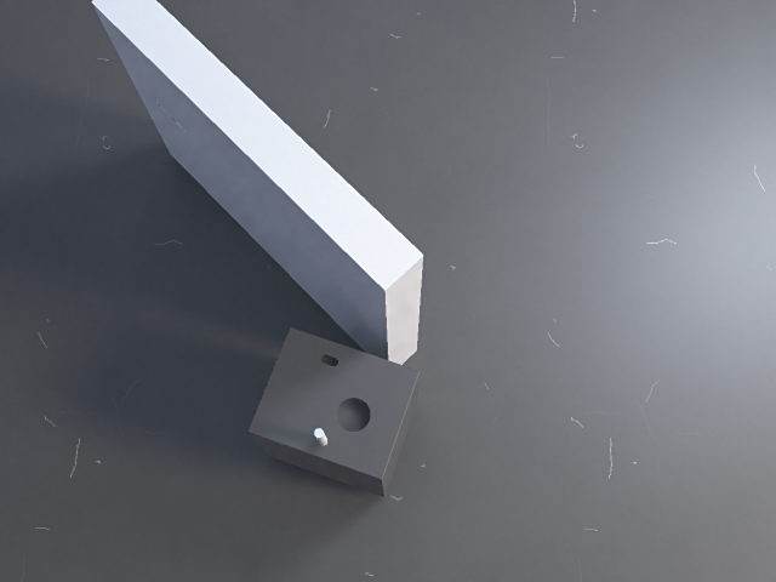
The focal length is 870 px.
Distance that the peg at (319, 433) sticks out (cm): 2.3 cm
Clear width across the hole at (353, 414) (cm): 1.7 cm
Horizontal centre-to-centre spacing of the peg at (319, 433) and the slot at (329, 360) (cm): 4.0 cm
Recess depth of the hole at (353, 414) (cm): 0.6 cm
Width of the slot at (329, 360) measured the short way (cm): 0.5 cm
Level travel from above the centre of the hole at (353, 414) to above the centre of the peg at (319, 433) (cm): 1.9 cm
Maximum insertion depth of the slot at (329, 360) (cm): 0.4 cm
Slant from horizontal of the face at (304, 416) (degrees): 0 degrees
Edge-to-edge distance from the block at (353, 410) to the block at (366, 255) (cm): 1.0 cm
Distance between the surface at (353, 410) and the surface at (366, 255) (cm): 9.6 cm
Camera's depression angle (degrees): 71 degrees
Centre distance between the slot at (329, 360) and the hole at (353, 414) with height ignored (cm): 3.0 cm
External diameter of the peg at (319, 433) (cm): 0.4 cm
